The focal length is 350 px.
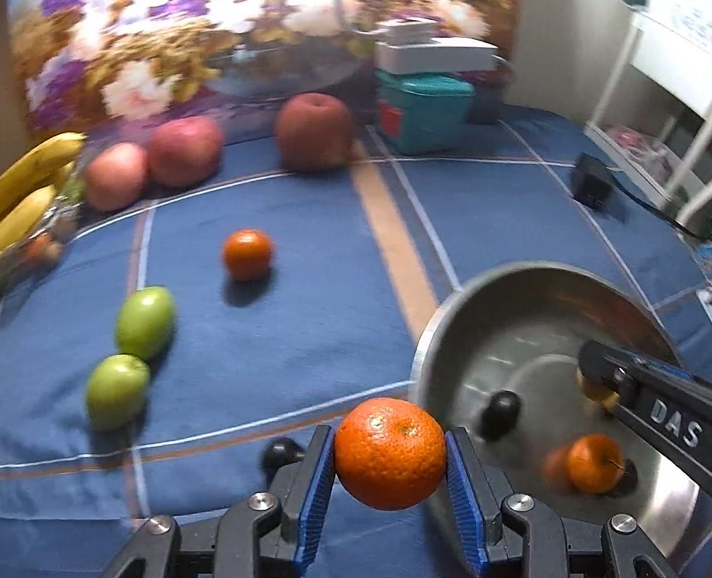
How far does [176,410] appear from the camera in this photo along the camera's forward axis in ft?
0.608

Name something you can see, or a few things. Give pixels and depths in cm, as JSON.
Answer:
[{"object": "teal box", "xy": [422, 110], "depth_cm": 30.7}, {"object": "steel bowl", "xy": [441, 323], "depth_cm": 19.1}, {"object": "dark round fruit", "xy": [501, 407], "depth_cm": 17.2}, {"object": "tangerine", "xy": [247, 254], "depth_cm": 22.4}, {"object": "small dark fruit", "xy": [281, 450], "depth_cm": 15.8}]

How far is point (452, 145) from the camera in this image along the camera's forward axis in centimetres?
35.8

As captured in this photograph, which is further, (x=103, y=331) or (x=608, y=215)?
(x=608, y=215)

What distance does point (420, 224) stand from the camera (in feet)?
0.926

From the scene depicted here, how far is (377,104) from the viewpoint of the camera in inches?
14.69

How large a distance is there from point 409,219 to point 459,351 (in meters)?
0.128

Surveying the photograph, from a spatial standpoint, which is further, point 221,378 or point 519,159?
point 519,159

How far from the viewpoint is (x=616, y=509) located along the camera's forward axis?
5.81 inches

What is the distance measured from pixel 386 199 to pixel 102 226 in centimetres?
27.7

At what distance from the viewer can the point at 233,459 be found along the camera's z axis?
17.1cm

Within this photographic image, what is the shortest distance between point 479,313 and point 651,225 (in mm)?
344

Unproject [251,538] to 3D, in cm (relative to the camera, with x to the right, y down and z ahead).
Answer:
(-2.3, 5.0, 5.7)

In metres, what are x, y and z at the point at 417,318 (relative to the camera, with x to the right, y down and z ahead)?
(0.041, 0.019, 0.229)

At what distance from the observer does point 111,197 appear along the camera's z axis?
27.5cm

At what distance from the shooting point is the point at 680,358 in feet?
0.599

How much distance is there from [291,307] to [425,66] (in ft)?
0.845

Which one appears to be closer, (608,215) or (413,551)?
(413,551)
